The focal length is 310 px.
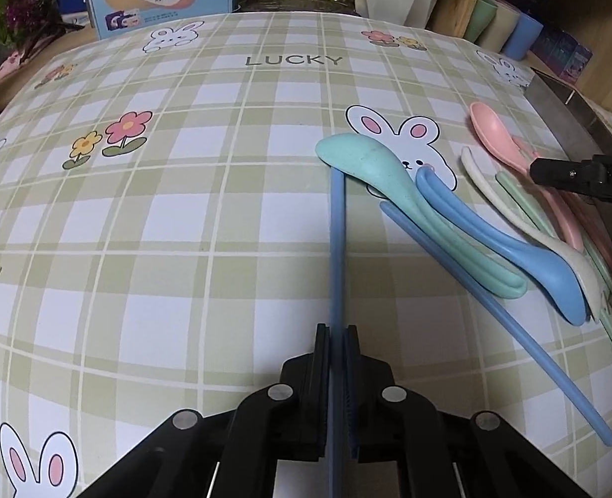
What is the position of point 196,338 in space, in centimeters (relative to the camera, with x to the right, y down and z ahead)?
(-4.9, 3.9, 12.7)

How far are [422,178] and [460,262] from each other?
0.053 metres

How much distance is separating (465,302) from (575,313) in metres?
0.079

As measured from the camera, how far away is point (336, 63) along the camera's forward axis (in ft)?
0.834

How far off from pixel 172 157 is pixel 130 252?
70mm

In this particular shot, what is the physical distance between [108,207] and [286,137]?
0.404 feet

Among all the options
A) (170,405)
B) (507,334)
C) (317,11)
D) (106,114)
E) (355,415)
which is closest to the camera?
(355,415)

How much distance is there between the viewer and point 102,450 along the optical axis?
3.73 inches

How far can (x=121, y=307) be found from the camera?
13.1 centimetres

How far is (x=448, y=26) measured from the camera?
35.5 cm

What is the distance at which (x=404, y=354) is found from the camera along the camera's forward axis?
12.7 cm

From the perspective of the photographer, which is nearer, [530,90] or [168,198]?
[168,198]

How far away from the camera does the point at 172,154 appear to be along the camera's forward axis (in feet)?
0.597

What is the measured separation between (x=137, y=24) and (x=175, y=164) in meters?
0.462

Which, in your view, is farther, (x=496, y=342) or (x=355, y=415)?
(x=496, y=342)

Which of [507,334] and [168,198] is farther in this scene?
[168,198]

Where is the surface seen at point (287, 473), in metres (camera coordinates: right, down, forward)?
(-0.010, 0.090, 0.100)

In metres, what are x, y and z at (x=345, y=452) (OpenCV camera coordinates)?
(0.015, 0.083, 0.105)

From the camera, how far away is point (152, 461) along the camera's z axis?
0.169ft

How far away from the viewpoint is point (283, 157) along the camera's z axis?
0.183 meters

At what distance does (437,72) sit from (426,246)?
233mm

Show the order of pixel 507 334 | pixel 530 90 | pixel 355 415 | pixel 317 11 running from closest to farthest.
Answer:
pixel 355 415 < pixel 507 334 < pixel 530 90 < pixel 317 11

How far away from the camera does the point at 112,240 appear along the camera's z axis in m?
0.148
